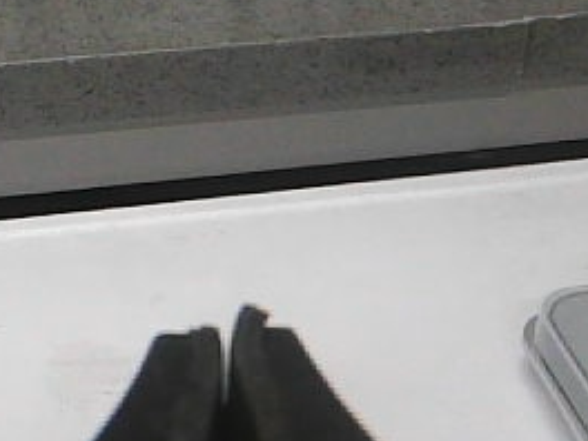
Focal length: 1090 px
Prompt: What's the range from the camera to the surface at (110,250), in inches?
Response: 22.6 in

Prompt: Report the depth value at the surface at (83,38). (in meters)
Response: 0.570 m

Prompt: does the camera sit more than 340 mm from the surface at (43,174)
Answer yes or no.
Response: Yes

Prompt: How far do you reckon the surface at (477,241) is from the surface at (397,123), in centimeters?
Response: 8.5 cm

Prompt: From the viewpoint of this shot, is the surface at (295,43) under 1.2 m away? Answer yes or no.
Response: Yes

